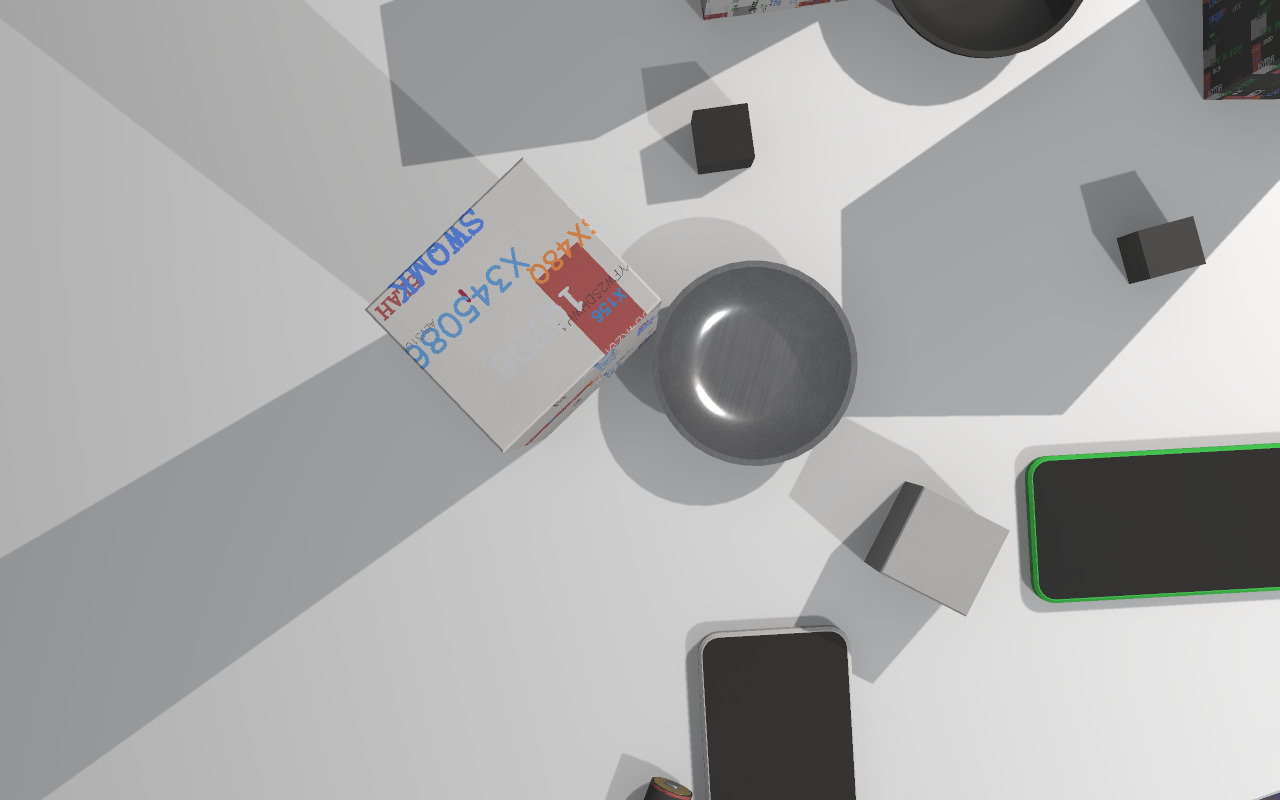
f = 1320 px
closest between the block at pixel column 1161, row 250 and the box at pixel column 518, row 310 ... the box
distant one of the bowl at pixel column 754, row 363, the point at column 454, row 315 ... the bowl at pixel column 754, row 363
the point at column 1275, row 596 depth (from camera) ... 639 mm
